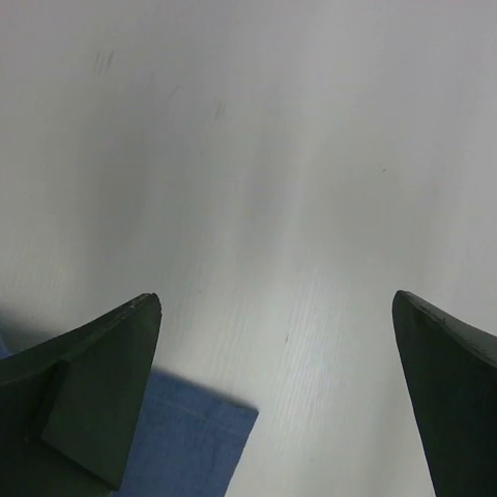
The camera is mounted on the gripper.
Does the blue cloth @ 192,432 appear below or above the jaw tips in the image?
below
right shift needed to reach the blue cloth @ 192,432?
no
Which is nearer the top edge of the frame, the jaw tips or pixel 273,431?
the jaw tips
